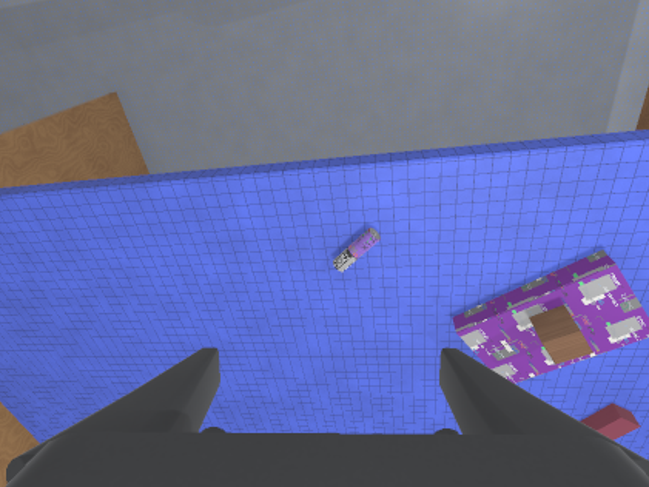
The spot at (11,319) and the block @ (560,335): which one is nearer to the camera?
block @ (560,335)

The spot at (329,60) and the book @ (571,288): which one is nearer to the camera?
book @ (571,288)

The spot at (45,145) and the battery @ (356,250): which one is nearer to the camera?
battery @ (356,250)

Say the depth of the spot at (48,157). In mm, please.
849

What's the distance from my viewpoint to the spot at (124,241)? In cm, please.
47.6

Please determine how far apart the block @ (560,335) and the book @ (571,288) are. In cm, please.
5.3

